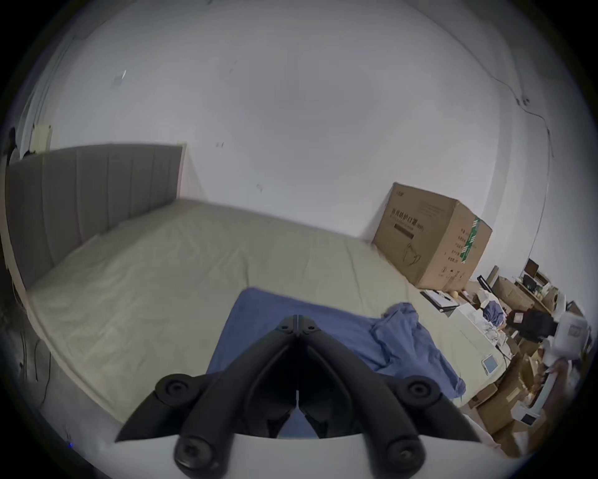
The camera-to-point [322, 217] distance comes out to 1.257 m.
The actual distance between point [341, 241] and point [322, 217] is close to 0.245 m.
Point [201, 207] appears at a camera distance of 0.981 m.
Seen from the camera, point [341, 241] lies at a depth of 1.114 m.
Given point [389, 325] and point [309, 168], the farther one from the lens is point [309, 168].
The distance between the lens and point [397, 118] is 0.976 m.
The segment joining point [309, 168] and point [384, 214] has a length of 0.668 m.
